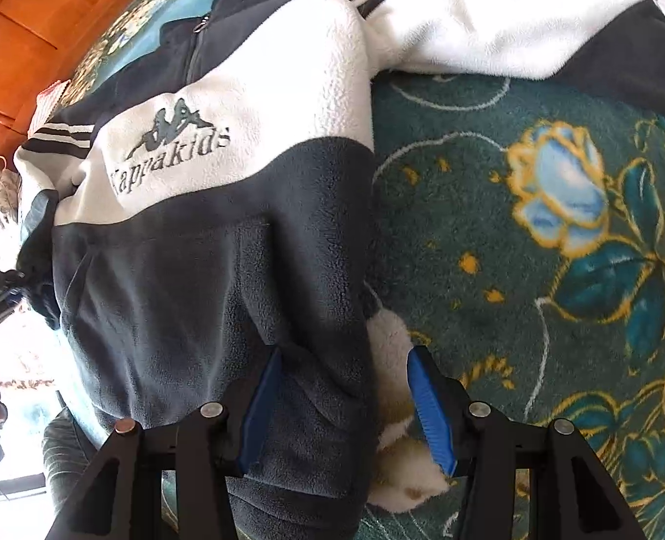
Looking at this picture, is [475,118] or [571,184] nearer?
[571,184]

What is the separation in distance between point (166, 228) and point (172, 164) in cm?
4.3

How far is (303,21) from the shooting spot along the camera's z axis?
0.129 m

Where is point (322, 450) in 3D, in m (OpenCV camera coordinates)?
(-0.004, 0.072, 0.104)

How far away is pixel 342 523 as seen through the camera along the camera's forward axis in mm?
101

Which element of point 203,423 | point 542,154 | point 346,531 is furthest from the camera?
point 542,154

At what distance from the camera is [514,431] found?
0.064 meters

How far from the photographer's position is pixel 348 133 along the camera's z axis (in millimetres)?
114

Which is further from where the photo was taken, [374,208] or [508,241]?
[374,208]

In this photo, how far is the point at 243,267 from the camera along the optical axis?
0.404 ft

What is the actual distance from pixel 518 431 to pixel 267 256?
11.1 cm

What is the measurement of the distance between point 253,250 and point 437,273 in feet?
0.270

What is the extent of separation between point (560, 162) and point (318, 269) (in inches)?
5.53

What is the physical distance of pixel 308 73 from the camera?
0.124m

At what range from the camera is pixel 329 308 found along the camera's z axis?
4.35 inches

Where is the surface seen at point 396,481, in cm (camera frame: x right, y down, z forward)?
(3.1, 10.4, 11.8)

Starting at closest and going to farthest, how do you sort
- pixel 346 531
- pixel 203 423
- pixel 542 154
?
pixel 203 423 < pixel 346 531 < pixel 542 154

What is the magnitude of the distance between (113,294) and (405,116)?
8.33 inches

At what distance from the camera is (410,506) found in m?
0.114

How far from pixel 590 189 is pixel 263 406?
0.597 feet

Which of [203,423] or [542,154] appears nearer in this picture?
[203,423]

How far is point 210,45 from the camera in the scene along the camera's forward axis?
0.195m

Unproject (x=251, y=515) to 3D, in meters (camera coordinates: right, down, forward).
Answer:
(-0.040, 0.116, 0.102)
